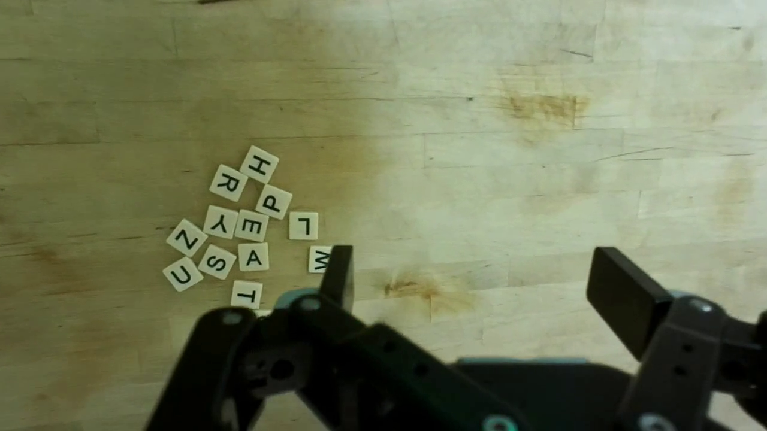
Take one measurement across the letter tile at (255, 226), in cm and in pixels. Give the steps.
Real size ≈ 1.9 cm
Opposite edges: (237, 222), (266, 229)
Size in pixels = √((266 − 237)² + (229 − 222)²) = 30 px
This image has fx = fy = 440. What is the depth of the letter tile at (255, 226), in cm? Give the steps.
Distance from the camera = focal length × real size ÷ size in pixels = 440 × 1.9 ÷ 30 = 27.9 cm
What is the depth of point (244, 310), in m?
0.112
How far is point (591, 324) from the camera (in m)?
0.357
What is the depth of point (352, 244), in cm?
30.6
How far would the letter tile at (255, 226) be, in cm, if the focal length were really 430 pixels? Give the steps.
Distance from the camera = focal length × real size ÷ size in pixels = 430 × 1.9 ÷ 30 = 27.2 cm
